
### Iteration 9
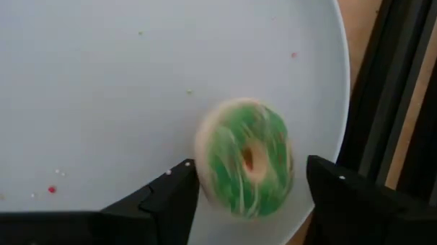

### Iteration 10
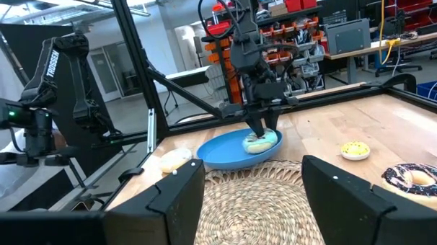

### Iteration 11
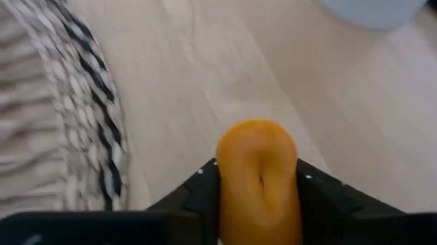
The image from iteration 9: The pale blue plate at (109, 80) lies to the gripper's left.
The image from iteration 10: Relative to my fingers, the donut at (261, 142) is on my right.
